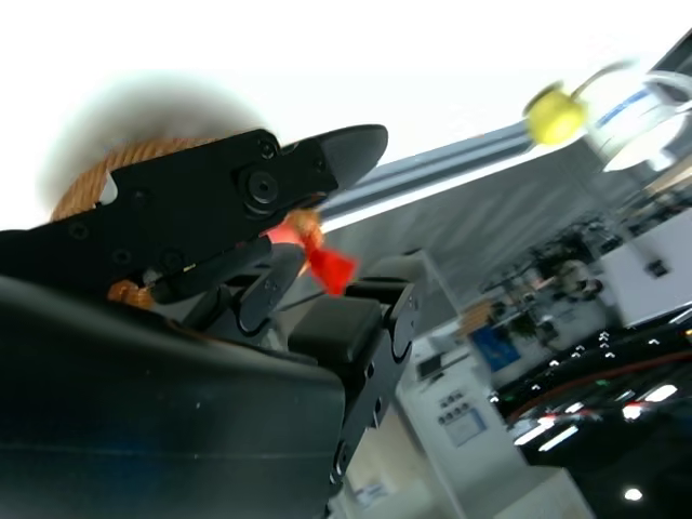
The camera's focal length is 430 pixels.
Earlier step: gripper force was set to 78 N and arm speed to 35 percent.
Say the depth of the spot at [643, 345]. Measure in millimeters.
4593
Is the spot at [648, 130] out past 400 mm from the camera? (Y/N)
Y
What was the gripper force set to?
78 N
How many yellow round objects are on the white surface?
There is one yellow round object.
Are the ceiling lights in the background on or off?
On
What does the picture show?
A tilted view of a black robot gripper near a white tabletop, with a woven brown item, something red and orange by the jaws, and a large indoor space behind.
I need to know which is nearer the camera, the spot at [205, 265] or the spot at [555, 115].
spot at [205, 265]
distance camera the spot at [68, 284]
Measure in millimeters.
68
